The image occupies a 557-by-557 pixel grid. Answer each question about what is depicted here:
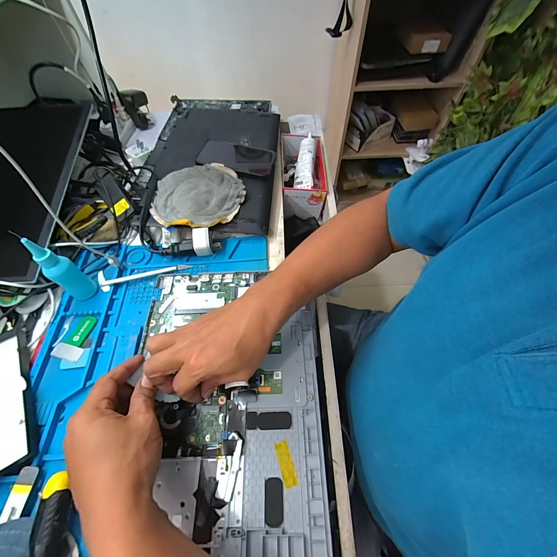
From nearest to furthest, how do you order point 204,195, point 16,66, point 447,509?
1. point 447,509
2. point 204,195
3. point 16,66

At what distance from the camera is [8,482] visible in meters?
0.30

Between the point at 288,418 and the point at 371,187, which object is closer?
the point at 288,418

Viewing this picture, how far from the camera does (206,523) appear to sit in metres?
0.27

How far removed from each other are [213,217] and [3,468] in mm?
398

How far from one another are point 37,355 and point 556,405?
54.6cm

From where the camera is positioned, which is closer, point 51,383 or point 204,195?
point 51,383

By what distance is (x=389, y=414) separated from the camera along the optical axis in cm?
29.5

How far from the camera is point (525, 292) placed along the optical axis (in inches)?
7.65

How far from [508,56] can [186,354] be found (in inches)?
45.17

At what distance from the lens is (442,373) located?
0.24 metres

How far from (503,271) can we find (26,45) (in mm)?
890

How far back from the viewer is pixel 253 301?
29.7 cm

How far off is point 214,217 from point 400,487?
0.43 metres

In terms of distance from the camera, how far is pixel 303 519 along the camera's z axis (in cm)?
27.8

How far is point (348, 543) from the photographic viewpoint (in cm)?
28.8

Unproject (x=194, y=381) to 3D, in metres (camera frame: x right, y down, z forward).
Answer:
(-0.087, 0.106, 0.281)

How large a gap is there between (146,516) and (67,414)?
203 mm

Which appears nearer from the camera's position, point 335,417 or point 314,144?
point 335,417

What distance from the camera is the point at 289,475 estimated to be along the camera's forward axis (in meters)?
0.30

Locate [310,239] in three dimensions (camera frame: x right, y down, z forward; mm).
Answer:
(41, -51, 354)

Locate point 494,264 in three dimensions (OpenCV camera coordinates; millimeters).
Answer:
(174, -11, 220)

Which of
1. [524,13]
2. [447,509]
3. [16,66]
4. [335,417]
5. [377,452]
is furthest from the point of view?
[524,13]
